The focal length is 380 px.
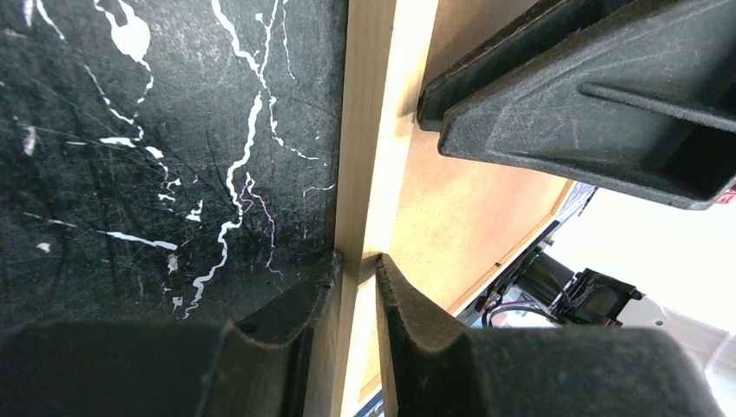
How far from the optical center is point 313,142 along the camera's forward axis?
107mm

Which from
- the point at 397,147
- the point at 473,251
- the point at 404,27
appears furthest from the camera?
the point at 473,251

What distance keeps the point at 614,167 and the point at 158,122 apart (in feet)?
0.386

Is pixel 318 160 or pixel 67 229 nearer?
pixel 67 229

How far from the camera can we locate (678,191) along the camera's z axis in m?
0.105

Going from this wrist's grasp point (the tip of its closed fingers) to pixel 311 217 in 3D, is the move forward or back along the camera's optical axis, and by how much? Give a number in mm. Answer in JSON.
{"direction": "back", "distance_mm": 23}

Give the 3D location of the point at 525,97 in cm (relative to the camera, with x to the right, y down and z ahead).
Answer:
(3.8, -2.7, 8.7)

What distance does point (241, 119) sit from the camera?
0.283ft

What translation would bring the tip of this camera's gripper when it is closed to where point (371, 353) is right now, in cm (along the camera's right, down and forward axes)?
(0.8, 6.7, 7.7)

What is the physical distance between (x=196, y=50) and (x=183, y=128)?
16mm

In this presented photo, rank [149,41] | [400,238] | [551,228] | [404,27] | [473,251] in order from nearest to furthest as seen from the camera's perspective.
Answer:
[149,41] < [404,27] < [400,238] < [473,251] < [551,228]

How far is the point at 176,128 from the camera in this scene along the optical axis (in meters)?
0.076

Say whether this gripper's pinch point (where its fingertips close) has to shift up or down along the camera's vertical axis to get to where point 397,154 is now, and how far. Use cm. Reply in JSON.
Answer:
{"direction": "up", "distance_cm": 3.6}

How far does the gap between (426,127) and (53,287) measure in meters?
0.099

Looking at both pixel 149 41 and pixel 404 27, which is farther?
pixel 404 27

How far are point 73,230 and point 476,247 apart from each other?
0.252 metres

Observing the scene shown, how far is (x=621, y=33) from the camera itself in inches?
3.15

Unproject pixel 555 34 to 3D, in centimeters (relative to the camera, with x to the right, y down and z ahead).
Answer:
(5.3, -4.9, 10.2)

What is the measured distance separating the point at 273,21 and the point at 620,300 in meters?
0.496

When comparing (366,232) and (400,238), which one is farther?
(400,238)

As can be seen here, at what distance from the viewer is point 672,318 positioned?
1.266 ft

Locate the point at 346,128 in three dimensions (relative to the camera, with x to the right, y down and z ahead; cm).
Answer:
(-0.4, -2.5, 11.0)

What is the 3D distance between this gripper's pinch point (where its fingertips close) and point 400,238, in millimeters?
31

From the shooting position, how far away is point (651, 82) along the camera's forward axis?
92 mm

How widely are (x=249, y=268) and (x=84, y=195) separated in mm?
54

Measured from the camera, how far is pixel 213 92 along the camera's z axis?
7.8 cm

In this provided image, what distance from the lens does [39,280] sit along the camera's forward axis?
73mm
